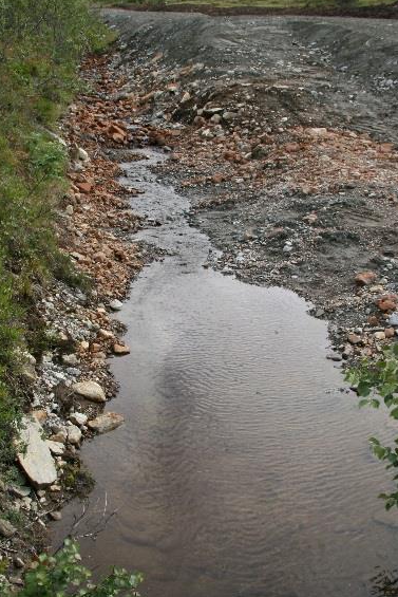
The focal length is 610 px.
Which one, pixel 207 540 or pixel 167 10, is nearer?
pixel 207 540

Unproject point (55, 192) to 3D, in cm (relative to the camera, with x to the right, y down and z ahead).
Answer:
(-296, -217, 1266)

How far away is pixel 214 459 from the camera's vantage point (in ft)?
23.4

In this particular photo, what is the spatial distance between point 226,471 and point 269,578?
1550 millimetres

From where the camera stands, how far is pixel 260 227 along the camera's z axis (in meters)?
13.8

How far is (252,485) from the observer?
22.0 feet

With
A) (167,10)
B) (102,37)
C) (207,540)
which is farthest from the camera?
(167,10)

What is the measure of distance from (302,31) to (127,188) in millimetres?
18765

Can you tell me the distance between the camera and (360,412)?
8084 mm

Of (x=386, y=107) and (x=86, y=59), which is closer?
(x=386, y=107)

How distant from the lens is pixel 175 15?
43.7m

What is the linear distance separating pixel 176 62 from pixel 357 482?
25296 mm

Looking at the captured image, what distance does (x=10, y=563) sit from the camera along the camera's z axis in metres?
5.16

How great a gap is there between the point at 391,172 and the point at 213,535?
1204 cm

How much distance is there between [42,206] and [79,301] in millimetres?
2038

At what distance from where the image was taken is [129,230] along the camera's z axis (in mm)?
14175

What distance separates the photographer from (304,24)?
104 ft

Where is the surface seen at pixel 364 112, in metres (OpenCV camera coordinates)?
(5.32, -5.96, 20.14)

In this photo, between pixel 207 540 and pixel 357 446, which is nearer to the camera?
pixel 207 540

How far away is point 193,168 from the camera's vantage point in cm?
1810

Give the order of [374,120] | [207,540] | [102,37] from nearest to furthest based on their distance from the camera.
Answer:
1. [207,540]
2. [374,120]
3. [102,37]

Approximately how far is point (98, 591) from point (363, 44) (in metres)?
25.8

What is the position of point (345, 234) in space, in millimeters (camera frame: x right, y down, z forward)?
(2986, -1305, 12666)
